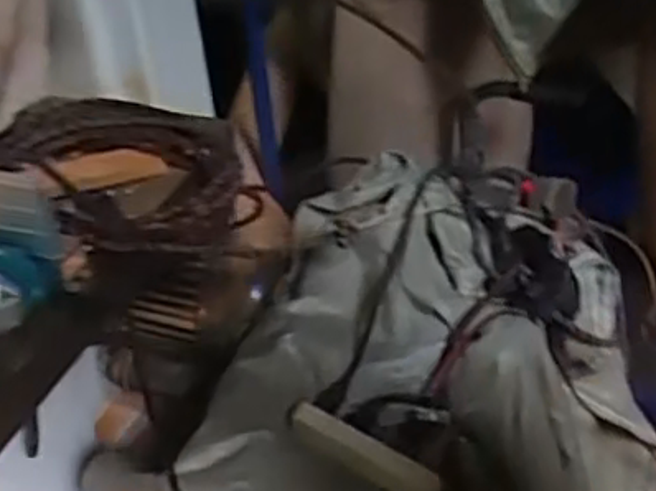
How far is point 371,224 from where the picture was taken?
1.077 metres

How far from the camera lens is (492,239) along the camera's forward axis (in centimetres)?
111.1

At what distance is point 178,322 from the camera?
1.121 metres

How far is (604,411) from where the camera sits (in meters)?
1.356

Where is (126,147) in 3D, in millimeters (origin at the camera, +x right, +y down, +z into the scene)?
(-229, -111, 1054)

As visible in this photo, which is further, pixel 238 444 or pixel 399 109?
pixel 399 109

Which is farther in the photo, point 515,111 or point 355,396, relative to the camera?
point 515,111

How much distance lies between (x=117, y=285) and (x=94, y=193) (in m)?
0.140

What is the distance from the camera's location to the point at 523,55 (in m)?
1.246

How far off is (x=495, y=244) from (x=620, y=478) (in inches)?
23.15

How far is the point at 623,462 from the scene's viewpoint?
58.16 inches

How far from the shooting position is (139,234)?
2.993ft

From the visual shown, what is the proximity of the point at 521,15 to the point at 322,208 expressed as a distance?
16.04 inches

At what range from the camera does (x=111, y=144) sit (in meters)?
1.056

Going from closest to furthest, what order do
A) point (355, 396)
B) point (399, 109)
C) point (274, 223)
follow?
point (355, 396) < point (274, 223) < point (399, 109)

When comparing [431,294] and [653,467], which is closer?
[431,294]

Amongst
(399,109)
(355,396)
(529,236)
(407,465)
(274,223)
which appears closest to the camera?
(407,465)

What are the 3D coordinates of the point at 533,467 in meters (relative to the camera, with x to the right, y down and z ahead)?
(0.213, 0.230, 0.980)

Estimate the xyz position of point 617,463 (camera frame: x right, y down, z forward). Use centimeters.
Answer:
(44.9, 34.0, 147.1)

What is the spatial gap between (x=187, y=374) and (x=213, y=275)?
0.165 m

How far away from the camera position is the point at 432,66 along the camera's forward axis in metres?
1.432

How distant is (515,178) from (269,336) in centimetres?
47.7

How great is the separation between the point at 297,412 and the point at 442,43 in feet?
2.281
